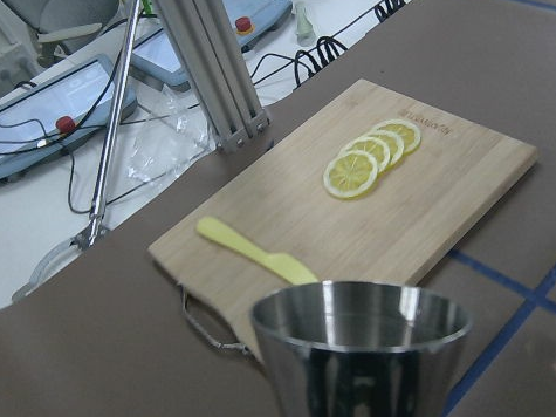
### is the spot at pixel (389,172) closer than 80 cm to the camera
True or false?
true

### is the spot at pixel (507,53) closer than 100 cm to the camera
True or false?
true

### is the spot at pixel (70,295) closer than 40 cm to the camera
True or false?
false

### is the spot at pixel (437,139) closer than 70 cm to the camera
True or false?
true

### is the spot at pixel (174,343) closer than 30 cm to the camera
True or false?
false

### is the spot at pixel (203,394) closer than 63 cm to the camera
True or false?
true

